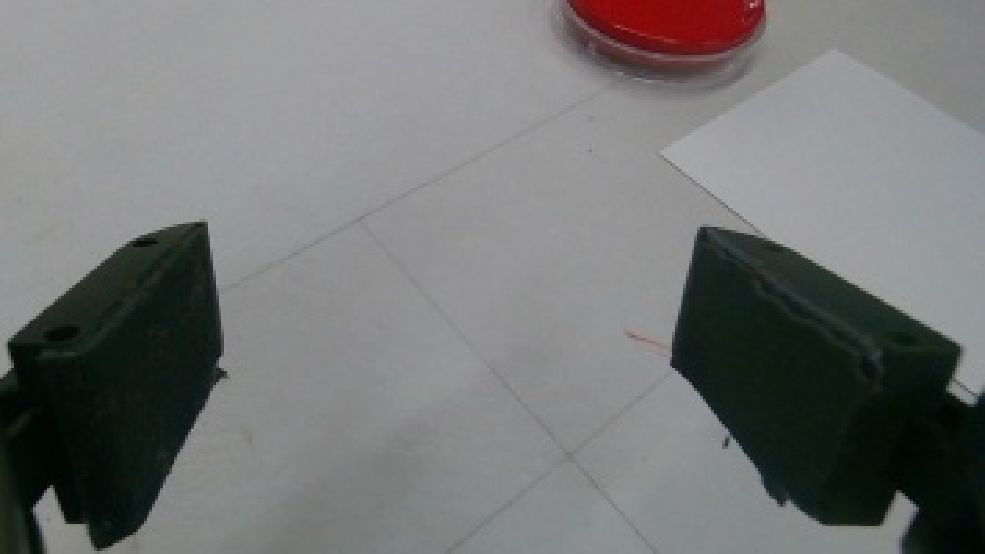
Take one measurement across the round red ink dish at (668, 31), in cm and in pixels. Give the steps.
True span ~ 6.9 cm
Opposite edges: (568, 33), (759, 33)
Span in pixels = 759 - 568 = 191 px
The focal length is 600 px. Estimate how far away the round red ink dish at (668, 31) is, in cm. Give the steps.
Depth = focal length * true span / span in pixels = 600 * 6.9 / 191 = 21.7 cm
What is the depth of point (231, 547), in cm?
13.3
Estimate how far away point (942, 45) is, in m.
0.24
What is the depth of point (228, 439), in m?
0.15
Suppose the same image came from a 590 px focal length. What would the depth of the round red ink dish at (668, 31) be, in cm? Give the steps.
Depth = focal length * true span / span in pixels = 590 * 6.9 / 191 = 21.3 cm
